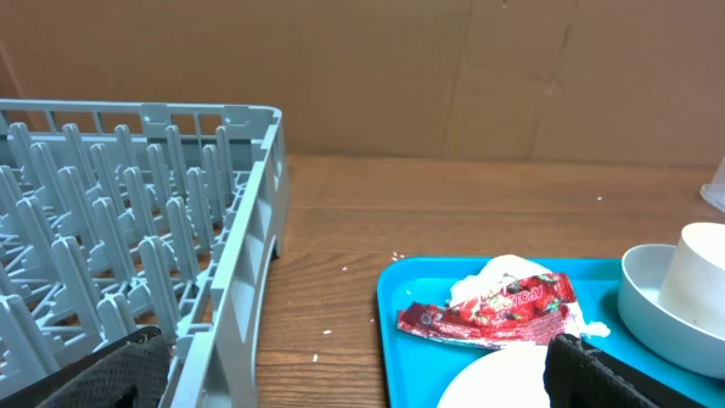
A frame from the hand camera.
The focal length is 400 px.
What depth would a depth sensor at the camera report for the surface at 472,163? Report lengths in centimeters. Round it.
62 cm
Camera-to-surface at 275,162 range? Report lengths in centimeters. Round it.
39 cm
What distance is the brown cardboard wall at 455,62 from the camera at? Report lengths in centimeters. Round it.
56 cm
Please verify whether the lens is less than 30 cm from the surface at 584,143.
nope
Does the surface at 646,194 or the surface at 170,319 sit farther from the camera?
the surface at 646,194
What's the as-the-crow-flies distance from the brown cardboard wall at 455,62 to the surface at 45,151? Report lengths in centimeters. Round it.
50 cm
